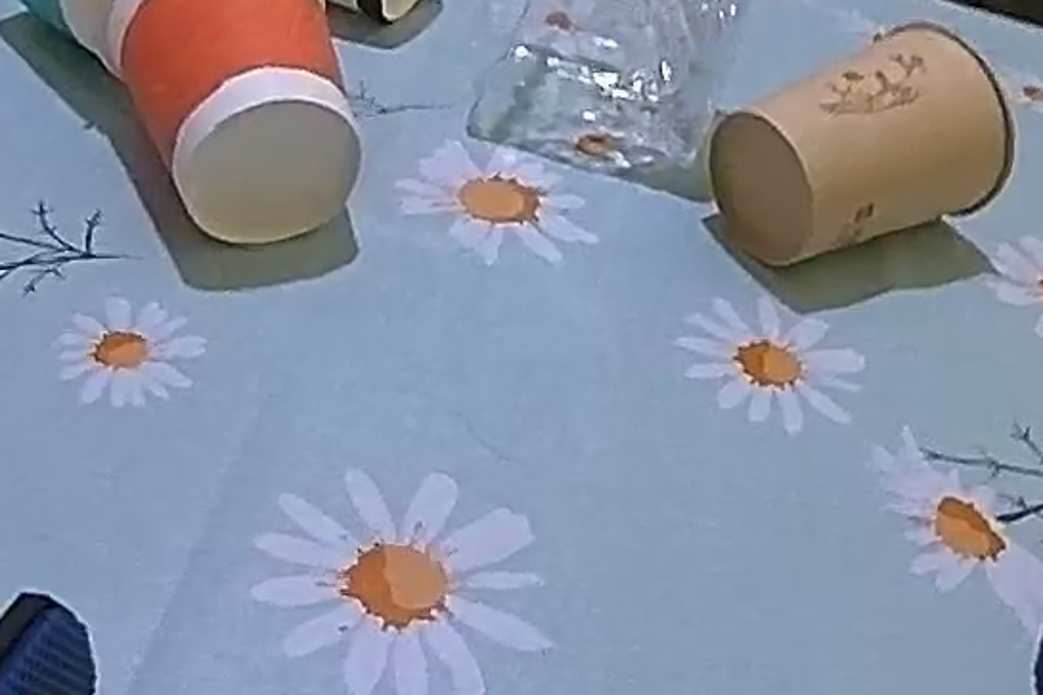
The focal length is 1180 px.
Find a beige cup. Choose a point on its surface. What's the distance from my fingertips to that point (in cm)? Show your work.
Where the fingertips would meet: pixel (565, 611), depth: about 12.9 cm
Beige cup: pixel (906, 133), depth: about 35.5 cm
Ahead = object depth - fingertip depth = 35.5 - 12.9 = 22.6 cm
Right of the fingertips: about 10.9 cm
Down from the fingertips: about -8.5 cm
Straight-line distance = sqrt(ahead^2 + right^2 + down^2) = sqrt(22.6^2 + 10.9^2 + (-8.5)^2) = 26.5 cm
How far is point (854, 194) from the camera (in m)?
0.35
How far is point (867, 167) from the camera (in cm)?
35.0
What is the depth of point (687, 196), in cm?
40.1
